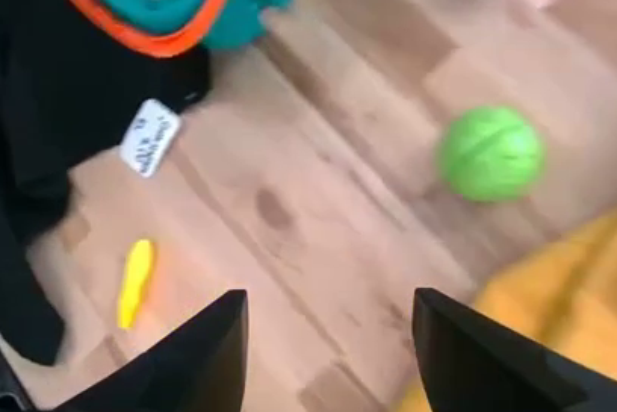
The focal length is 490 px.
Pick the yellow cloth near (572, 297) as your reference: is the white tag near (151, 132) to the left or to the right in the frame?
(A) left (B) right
A

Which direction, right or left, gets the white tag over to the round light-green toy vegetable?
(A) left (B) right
B

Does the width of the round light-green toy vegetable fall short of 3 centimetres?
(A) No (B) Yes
A

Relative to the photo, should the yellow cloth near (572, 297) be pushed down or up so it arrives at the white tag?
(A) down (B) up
B

